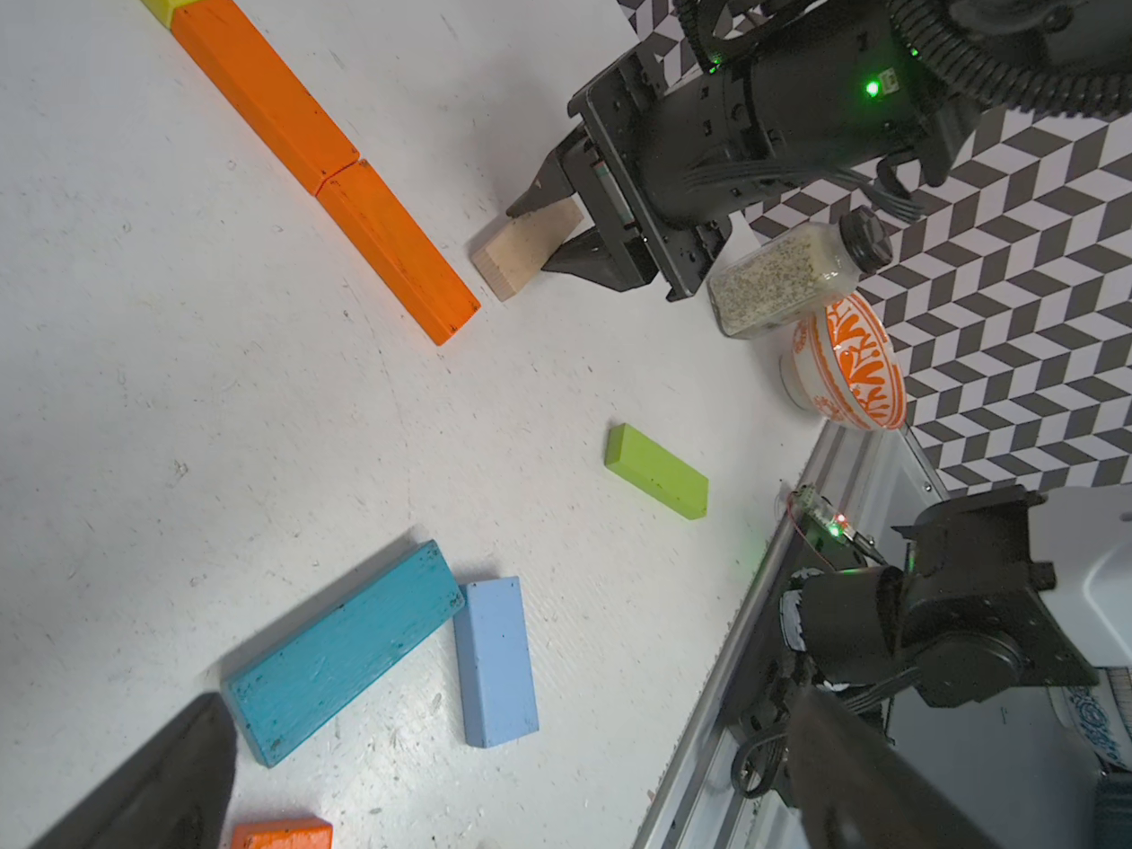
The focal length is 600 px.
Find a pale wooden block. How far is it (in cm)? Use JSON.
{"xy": [509, 258], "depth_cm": 33.7}
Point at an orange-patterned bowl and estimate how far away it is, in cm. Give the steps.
Pixel: (838, 367)
Edge pixels: (820, 314), (859, 427)
Size in the image = √((859 − 820)² + (427 − 314)²) = 120 px
Real size ≈ 8.4 cm
Distance from the camera = focal length × real size ÷ size in the image = 600 × 8.4 ÷ 120 = 42.0 cm
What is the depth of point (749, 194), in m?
0.246
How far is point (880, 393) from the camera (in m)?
0.491
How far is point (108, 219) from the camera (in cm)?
23.1
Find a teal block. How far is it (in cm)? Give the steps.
Pixel: (305, 681)
Edge pixels: (323, 616), (369, 684)
Size in the image = √((369 − 323)² + (684 − 616)²) = 82 px
Real size ≈ 2.9 cm
Distance from the camera = focal length × real size ÷ size in the image = 600 × 2.9 ÷ 82 = 21.2 cm
